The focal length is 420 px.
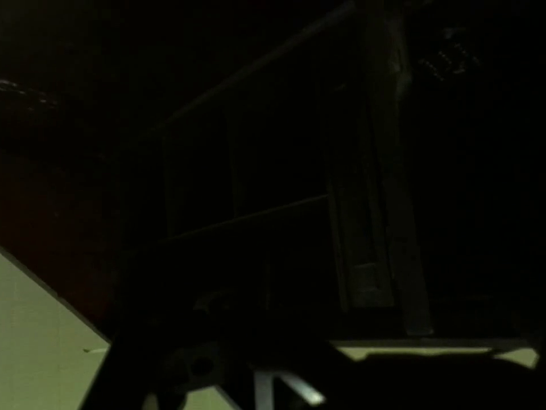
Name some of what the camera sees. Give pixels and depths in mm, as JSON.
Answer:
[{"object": "narrow ridged wooden strip", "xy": [356, 227], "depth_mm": 317}]

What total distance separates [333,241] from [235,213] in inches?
4.81

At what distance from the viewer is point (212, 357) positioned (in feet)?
0.380

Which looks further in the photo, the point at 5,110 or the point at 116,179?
the point at 116,179

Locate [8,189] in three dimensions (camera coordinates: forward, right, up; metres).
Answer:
(0.505, -0.302, 0.018)

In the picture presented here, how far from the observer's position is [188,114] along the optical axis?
0.470 metres

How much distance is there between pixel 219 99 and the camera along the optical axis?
43.6 cm

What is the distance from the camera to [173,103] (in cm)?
45.4

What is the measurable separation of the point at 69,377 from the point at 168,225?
0.587 metres

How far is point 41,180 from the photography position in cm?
53.0

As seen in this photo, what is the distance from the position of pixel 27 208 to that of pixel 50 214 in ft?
0.080

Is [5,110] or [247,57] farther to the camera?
[5,110]

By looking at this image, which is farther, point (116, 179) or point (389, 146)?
point (116, 179)

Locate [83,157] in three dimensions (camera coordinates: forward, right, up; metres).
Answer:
(0.566, -0.245, 0.062)

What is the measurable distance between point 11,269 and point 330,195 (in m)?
0.770

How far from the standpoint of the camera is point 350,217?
0.321 m

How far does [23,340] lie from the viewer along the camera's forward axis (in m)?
0.847

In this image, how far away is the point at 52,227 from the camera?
0.525 m
